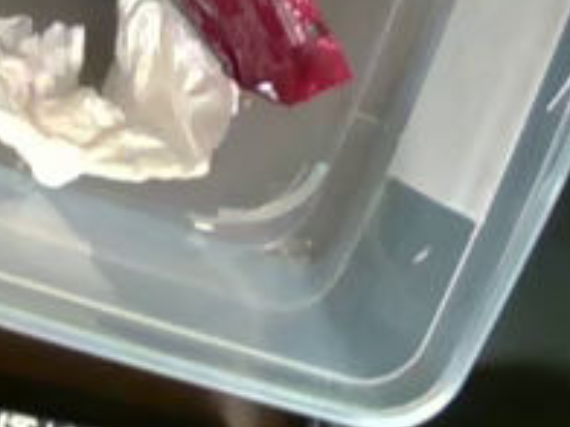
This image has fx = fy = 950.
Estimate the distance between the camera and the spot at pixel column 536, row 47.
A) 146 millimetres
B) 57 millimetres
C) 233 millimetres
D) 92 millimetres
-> C
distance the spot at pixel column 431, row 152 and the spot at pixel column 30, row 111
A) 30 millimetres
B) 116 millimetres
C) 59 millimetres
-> B
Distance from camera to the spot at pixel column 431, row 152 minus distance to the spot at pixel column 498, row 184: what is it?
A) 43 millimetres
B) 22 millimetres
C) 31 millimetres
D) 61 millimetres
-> A
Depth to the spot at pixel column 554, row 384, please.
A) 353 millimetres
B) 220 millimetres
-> A
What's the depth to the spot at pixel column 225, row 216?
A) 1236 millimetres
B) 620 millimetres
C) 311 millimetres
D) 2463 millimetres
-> C
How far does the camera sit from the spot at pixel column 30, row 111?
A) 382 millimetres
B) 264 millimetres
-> B
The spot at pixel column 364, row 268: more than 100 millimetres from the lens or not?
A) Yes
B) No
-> A
